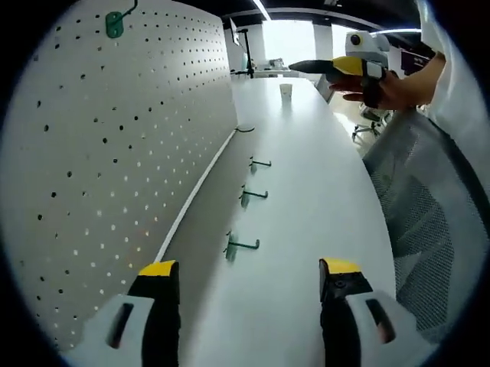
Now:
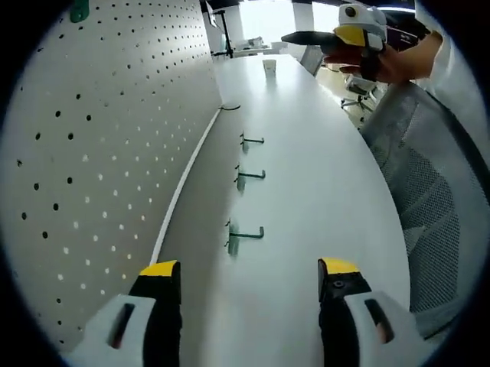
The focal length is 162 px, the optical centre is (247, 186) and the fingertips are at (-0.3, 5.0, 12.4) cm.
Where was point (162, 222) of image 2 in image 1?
[170, 228]
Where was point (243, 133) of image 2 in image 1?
[253, 155]
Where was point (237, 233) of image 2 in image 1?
[236, 242]
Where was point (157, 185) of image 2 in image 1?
[172, 193]
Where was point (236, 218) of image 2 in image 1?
[237, 230]
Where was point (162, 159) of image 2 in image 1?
[179, 171]
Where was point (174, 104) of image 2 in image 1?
[194, 123]
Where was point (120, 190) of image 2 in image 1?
[140, 192]
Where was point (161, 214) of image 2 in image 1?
[170, 220]
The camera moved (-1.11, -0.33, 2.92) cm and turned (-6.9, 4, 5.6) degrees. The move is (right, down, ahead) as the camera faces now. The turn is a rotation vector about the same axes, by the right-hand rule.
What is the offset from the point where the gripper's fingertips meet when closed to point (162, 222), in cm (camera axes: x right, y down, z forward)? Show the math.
In image 1: (170, 228)
Lens distortion: too large to triangulate
Estimated depth ~ 20.6 cm
Right of the camera ~ -12.2 cm
Down from the camera ~ 5.2 cm
Offset = (right, down, depth) - fingertips = (-12.2, 5.2, 20.6) - (-0.3, 5.0, 12.4) = (-11.9, 0.2, 8.2) cm
Is that point where the fingertips would close? no
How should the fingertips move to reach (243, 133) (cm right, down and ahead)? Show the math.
In image 1: (253, 155)
Lens distortion: small
Corrected for the turn = (253, 155) rotated by (6.9, -4, -5.6) degrees = (238, 134)
Disparity in x = 238 - 243 = -5 px, too small to triangulate
Estimated depth ~ 32.9 cm
Right of the camera ~ -0.8 cm
Down from the camera ~ -11.2 cm
Offset = (right, down, depth) - fingertips = (-0.8, -11.2, 32.9) - (-0.3, 5.0, 12.4) = (-0.5, -16.2, 20.5) cm
Is that point where the fingertips would close? no
